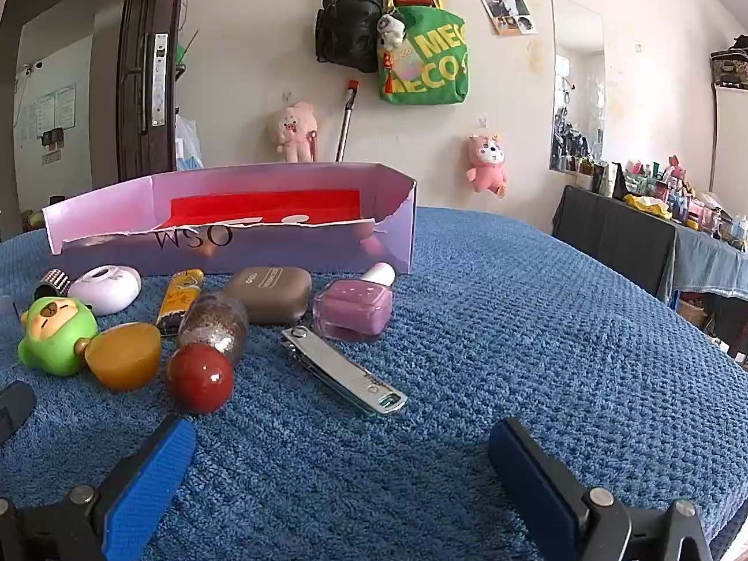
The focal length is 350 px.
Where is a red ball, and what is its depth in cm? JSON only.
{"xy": [198, 373], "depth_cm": 11.3}
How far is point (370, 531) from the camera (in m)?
0.081
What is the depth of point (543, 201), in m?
1.268
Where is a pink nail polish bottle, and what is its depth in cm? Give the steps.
Pixel: (352, 308)
Opposite edges: (313, 301), (391, 301)
Apparent span = 391 - 313 = 78 px
Actual span: about 3.8 cm
Depth = focal length * actual span / apparent span = 350 * 3.8 / 78 = 17.1 cm
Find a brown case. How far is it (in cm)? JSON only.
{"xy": [275, 295], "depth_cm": 17.5}
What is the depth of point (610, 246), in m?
0.945
